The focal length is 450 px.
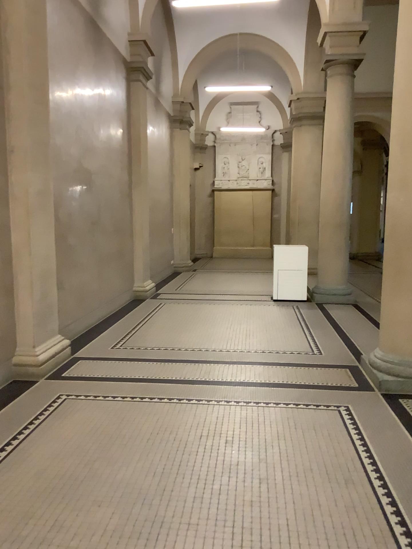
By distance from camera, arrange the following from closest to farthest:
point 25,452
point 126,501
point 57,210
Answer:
point 126,501, point 25,452, point 57,210

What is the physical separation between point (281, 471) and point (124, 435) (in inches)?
43.6

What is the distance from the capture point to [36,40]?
4270 millimetres

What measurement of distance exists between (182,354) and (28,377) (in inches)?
61.2

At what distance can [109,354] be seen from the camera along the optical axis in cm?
492

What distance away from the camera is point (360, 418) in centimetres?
339

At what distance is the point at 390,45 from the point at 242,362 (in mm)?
3275

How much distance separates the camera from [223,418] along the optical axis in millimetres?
3420

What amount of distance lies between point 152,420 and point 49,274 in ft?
6.69

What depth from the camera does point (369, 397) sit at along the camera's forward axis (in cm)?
379

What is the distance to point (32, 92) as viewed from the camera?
4.25 metres

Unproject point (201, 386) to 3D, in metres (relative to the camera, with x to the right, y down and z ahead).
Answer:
(-0.05, 1.01, 4.05)

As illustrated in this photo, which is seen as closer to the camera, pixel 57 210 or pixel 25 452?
pixel 25 452

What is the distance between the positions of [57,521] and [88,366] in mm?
2348

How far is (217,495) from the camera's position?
247cm

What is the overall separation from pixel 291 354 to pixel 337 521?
2629mm

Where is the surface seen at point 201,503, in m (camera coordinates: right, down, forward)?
(-0.03, 1.22, 2.40)

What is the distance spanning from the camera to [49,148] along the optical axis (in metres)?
4.52

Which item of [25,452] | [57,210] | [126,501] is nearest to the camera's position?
[126,501]

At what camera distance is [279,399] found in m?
3.77

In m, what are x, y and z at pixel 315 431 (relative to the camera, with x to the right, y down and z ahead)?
(0.76, 1.11, 3.20)

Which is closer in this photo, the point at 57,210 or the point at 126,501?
the point at 126,501
